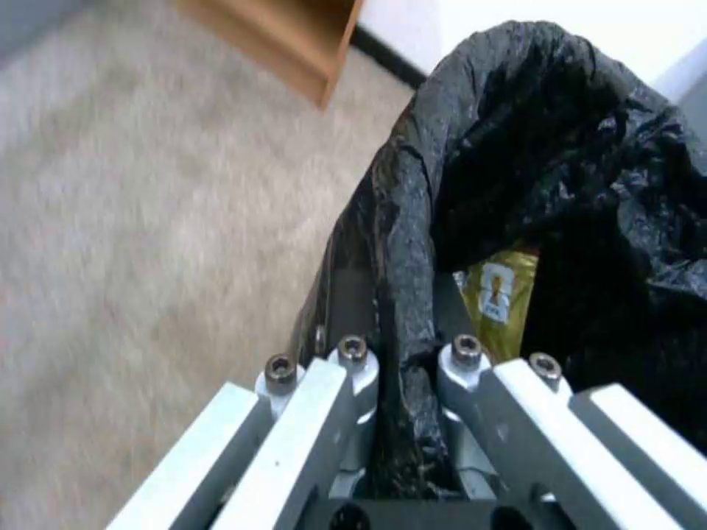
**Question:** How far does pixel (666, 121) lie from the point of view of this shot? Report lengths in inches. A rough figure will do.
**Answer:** 7 in

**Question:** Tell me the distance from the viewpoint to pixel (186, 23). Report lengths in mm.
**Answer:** 694 mm

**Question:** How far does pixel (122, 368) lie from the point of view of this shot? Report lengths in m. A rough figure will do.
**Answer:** 0.36 m

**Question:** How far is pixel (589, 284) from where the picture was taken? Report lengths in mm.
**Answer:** 206 mm

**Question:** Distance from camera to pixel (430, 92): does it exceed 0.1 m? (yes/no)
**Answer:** Yes

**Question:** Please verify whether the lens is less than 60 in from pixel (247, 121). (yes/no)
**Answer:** Yes

